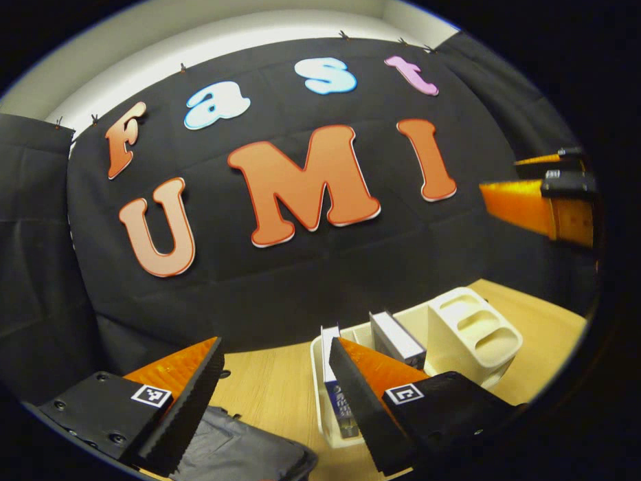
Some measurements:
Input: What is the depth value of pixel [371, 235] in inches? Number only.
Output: 24.8
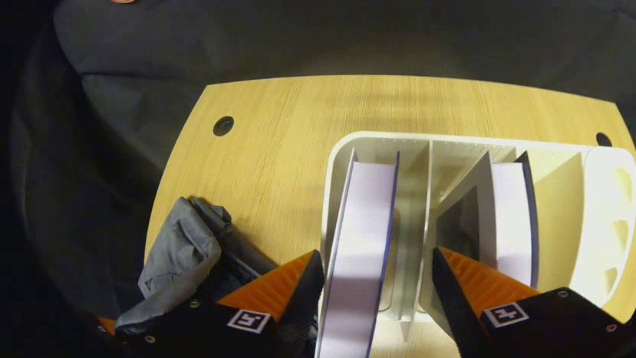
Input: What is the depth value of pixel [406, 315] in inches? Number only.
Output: 10.7
